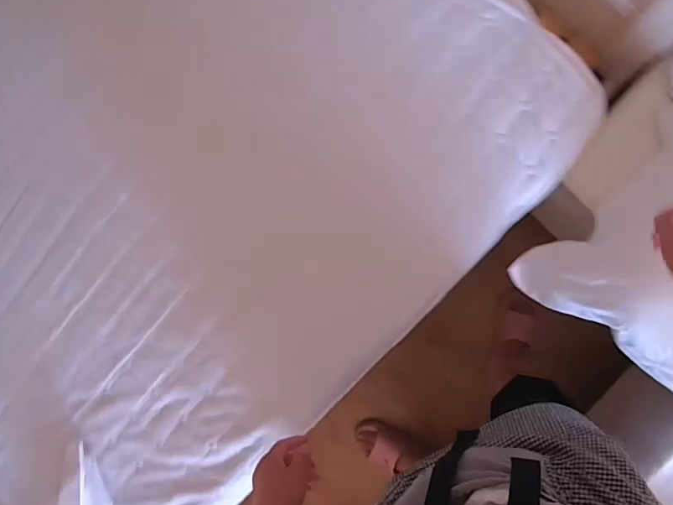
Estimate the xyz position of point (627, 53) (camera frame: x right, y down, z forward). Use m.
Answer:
(0.530, -0.385, 0.804)

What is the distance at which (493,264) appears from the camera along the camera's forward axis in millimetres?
1252

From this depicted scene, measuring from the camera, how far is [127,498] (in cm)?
75.9

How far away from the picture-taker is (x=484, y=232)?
2.465 ft

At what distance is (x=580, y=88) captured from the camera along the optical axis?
0.71 metres

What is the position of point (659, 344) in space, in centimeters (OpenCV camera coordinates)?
(47.0, 14.0, 64.1)

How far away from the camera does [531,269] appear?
797 mm

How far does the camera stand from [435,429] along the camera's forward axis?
121.9 centimetres

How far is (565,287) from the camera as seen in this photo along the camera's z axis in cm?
74.8

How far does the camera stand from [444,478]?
507 mm

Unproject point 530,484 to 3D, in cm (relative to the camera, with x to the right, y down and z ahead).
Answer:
(17.9, 22.8, 43.7)

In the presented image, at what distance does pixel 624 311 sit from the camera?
678 mm
